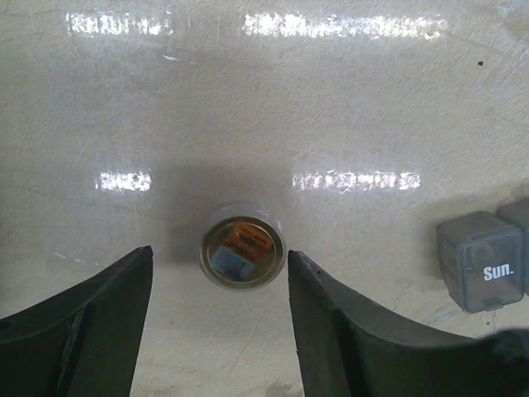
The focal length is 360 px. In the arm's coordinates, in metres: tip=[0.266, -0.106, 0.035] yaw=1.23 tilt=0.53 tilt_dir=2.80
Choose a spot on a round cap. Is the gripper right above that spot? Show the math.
Round cap: at (242, 245)
Spot straight below the gripper: (219, 249)
Error right in the image ≈ 0.010 m
Error up in the image ≈ 0.001 m
Image right, in the arm's axes = (cos(yaw), sin(yaw)) = (cos(1.23), sin(1.23)) = (0.334, 0.942)
Image up, in the arm's axes = (-sin(yaw), cos(yaw)) = (-0.942, 0.334)
Move = error right × image right + error up × image up = 0.010 × (0.334, 0.942) + 0.001 × (-0.942, 0.334) = (0.002, 0.010) m
Target = tip + move = (0.266, -0.106) + (0.002, 0.010) = (0.268, -0.096) m
Length of the move = √(0.002² + 0.010²) = 0.010 m
Lined up (within 0.02 m)? 0.010 < 0.02, so yes
